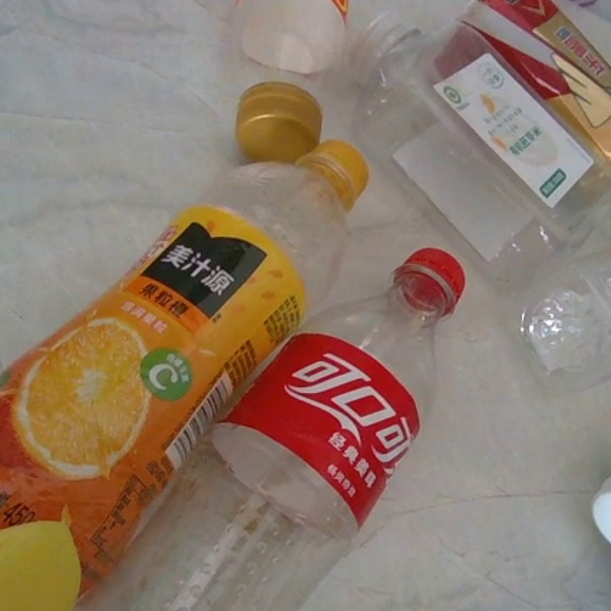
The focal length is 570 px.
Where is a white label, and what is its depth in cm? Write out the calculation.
Location: (504, 135)
Edge pixels: (460, 68), (572, 186)
Apparent size = sqrt((572 - 460)**2 + (186 - 68)**2) = 163 px
True size ~ 8.7 cm
Distance from the camera = focal length * true size / apparent size = 570 * 8.7 / 163 = 30.4 cm
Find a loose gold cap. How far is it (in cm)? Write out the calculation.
Location: (278, 119)
Edge pixels: (235, 121), (321, 121)
Apparent size = 321 - 235 = 86 px
True size ~ 3.9 cm
Distance from the camera = focal length * true size / apparent size = 570 * 3.9 / 86 = 25.8 cm
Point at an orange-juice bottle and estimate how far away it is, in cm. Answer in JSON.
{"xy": [118, 396], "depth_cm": 15.9}
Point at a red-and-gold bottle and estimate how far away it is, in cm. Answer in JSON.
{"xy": [577, 65], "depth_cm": 32.4}
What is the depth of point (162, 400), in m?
0.166
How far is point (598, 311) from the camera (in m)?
0.261
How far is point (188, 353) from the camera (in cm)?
17.4
